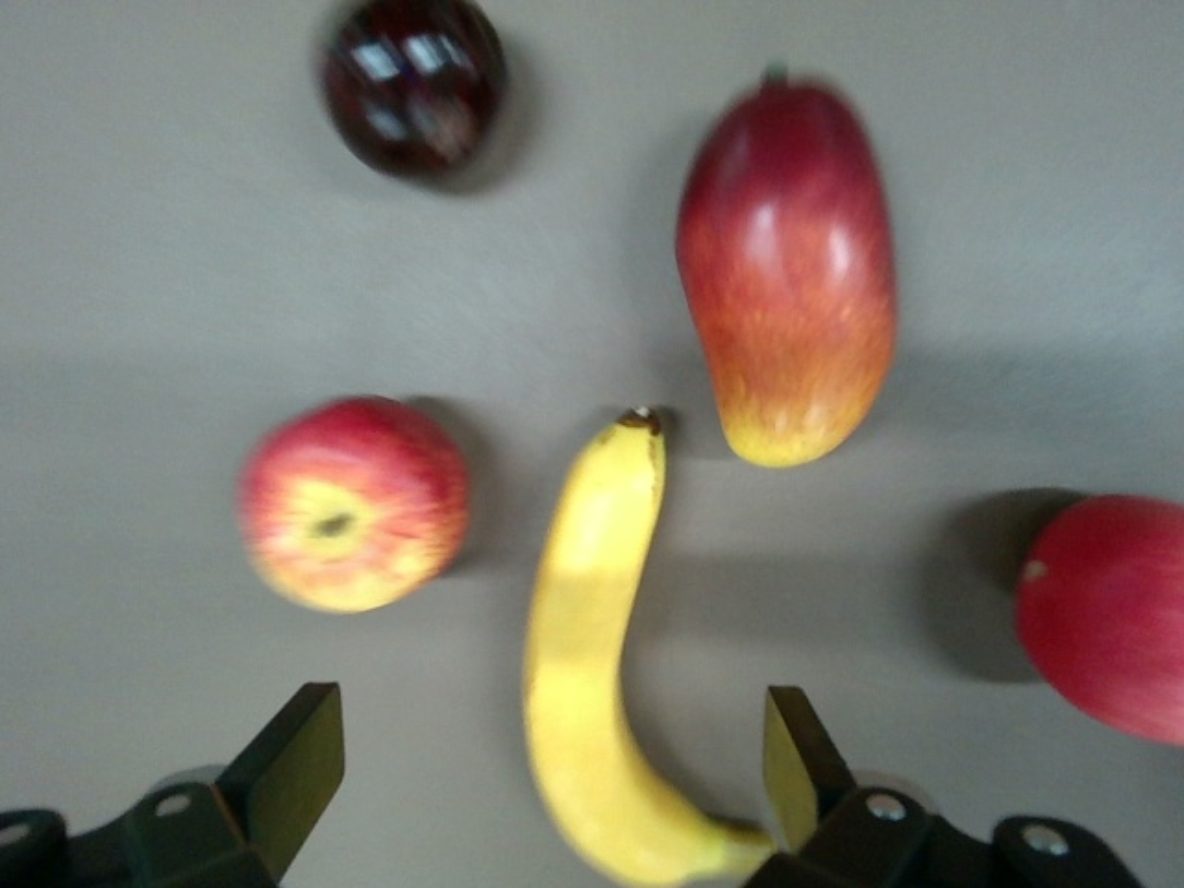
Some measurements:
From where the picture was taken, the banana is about 0.257 m away.
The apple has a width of 0.075 m.
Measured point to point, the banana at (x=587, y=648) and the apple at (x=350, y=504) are 0.097 m apart.
